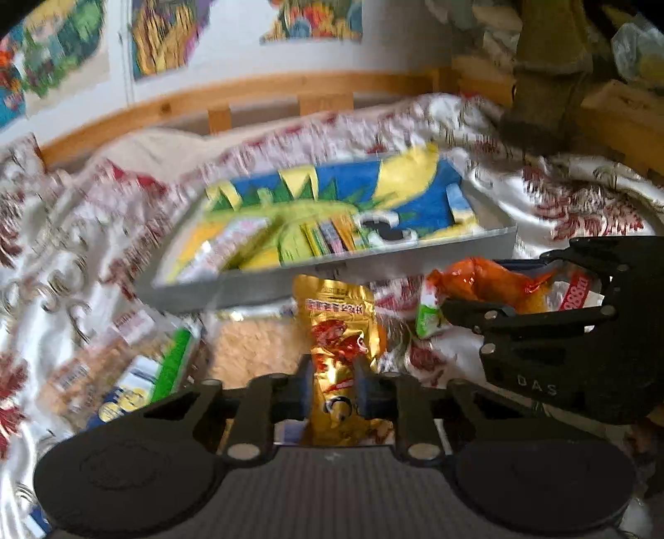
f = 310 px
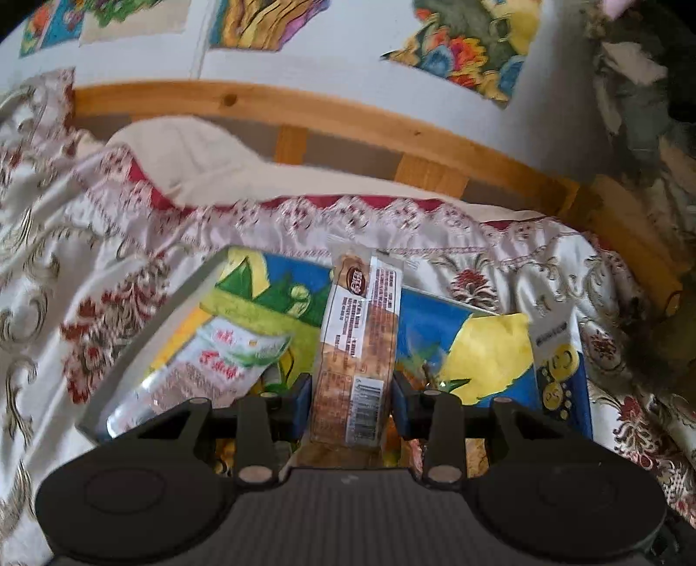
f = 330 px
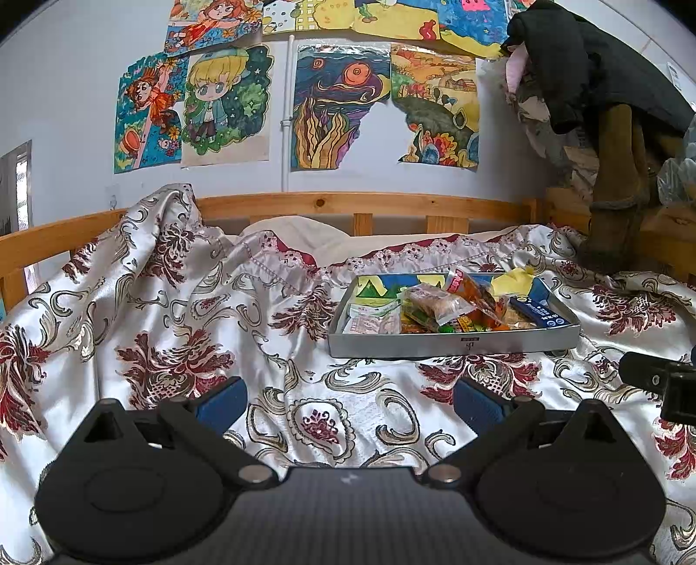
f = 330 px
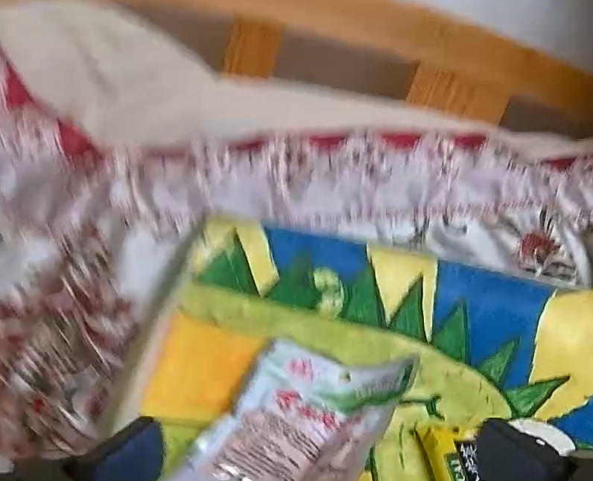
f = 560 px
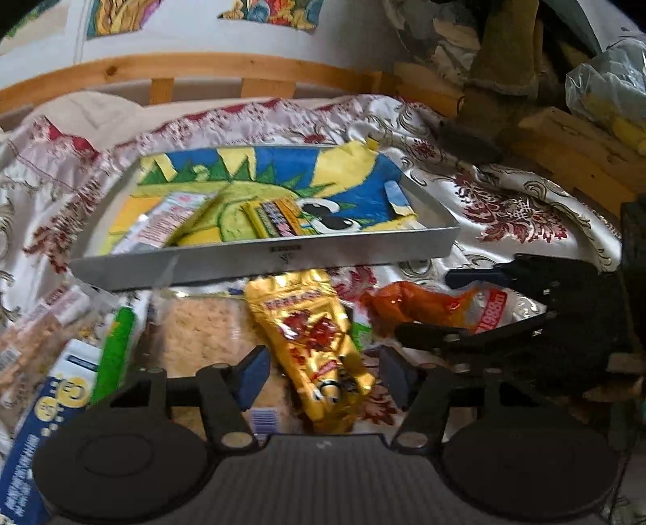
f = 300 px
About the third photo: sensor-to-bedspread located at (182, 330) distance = 0.43m
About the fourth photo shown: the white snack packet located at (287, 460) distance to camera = 0.26m
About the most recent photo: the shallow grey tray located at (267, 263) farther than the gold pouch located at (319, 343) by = 0.05m
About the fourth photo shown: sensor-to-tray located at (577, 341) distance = 0.38m
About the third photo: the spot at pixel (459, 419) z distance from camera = 0.30m
